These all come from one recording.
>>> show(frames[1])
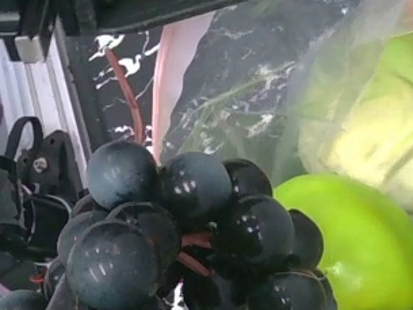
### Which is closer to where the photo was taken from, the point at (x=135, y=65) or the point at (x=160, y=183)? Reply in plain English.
Checking the point at (x=135, y=65) against the point at (x=160, y=183), the one with less depth is the point at (x=160, y=183).

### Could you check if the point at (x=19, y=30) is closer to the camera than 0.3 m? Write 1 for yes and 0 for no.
1

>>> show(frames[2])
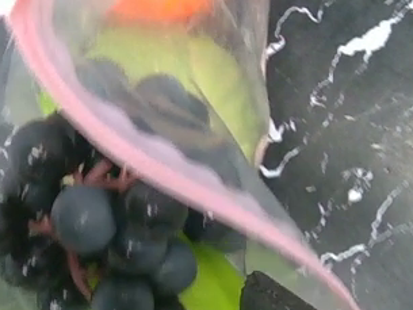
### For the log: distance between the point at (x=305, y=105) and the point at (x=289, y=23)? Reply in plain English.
The estimated distance from the point at (x=289, y=23) to the point at (x=305, y=105) is 0.048 m.

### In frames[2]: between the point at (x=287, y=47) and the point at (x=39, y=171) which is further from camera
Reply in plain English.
Out of the point at (x=287, y=47) and the point at (x=39, y=171), the one further from the camera is the point at (x=287, y=47).

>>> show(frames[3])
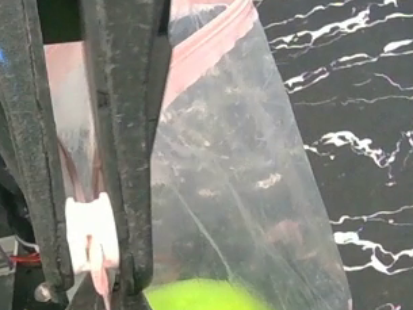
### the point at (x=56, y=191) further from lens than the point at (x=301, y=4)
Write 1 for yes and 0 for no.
0

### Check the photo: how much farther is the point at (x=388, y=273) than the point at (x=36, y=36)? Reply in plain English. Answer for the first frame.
The depth of the point at (x=388, y=273) exceeds that of the point at (x=36, y=36) by 0.103 m.

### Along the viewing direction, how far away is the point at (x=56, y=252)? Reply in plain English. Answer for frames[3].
Measured from the camera, the point at (x=56, y=252) is 0.111 m away.

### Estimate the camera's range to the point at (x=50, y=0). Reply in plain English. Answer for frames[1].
Relative to the camera, the point at (x=50, y=0) sits at a depth of 0.162 m.

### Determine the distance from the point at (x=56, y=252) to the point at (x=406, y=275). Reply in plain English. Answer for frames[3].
The point at (x=56, y=252) and the point at (x=406, y=275) are 0.400 m apart.

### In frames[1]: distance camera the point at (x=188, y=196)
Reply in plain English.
The distance between the lens and the point at (x=188, y=196) is 0.147 m.

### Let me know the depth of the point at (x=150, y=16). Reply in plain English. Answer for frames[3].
Judging by eye, the point at (x=150, y=16) is 0.113 m from the camera.

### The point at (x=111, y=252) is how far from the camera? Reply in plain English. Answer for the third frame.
The depth of the point at (x=111, y=252) is 0.114 m.

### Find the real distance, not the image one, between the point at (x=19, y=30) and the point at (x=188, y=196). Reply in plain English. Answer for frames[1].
A straight line from the point at (x=19, y=30) to the point at (x=188, y=196) would be 0.062 m long.

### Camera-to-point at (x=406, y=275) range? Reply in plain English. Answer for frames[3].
The camera is separated from the point at (x=406, y=275) by 0.461 m.

